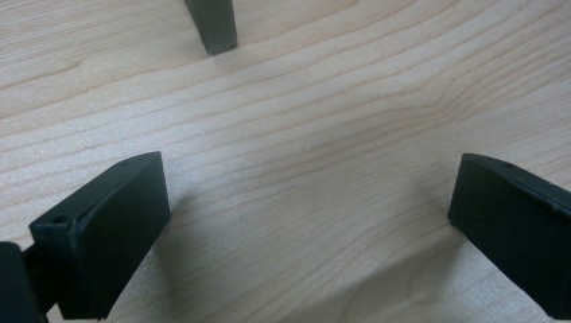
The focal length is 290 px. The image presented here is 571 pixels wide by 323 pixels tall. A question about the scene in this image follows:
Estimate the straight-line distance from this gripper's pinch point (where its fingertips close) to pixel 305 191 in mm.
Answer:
10

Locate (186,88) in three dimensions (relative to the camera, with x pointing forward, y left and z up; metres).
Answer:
(0.133, 0.045, 0.034)

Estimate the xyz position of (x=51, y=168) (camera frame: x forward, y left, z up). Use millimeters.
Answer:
(116, 94, -3)

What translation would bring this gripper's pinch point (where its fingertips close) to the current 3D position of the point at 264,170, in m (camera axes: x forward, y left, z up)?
(0.005, 0.018, -0.001)

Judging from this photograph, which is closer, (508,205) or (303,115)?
(508,205)

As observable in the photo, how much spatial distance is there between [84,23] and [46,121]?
6.0 cm

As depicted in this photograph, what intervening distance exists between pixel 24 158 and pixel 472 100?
19.3 centimetres

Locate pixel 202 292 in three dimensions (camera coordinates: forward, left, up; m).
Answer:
(0.098, 0.028, -0.044)

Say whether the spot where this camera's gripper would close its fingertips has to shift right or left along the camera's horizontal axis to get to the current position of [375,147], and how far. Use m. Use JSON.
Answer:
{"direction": "right", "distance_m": 0.027}

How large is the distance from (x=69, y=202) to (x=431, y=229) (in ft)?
0.364

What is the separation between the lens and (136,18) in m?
0.152

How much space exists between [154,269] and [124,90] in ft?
0.267

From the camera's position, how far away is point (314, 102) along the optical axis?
0.130 metres

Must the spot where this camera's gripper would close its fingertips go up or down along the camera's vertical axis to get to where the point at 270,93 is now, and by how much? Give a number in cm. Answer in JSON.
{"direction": "up", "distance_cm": 3.3}

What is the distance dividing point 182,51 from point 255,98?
4.6 centimetres

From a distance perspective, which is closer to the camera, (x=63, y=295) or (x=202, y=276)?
(x=63, y=295)

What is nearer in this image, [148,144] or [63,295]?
[63,295]

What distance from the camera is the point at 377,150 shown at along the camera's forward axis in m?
0.120

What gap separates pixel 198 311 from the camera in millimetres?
96

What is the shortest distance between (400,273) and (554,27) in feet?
0.510

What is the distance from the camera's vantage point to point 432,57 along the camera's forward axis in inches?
5.59

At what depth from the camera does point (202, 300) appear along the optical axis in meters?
0.097

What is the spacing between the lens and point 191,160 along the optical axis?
118 mm

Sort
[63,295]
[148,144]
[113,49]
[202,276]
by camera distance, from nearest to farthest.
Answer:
[63,295]
[202,276]
[148,144]
[113,49]

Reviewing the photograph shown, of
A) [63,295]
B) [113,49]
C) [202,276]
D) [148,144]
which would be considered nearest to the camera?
[63,295]

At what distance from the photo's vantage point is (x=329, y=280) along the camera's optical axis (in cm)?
9.9

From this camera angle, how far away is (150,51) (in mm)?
142
